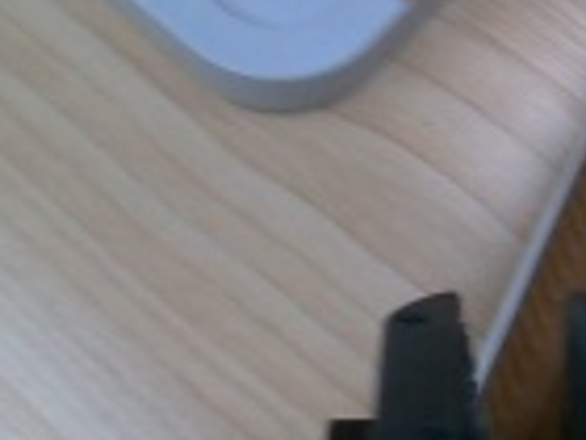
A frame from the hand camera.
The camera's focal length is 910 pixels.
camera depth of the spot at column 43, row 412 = 15.5 centimeters.
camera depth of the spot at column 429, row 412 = 8.1 centimeters.
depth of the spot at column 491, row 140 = 16.5 centimeters.
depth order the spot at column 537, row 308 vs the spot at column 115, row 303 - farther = The spot at column 115, row 303.
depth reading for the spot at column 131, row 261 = 16.1 centimeters.
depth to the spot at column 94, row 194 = 16.5 centimeters.
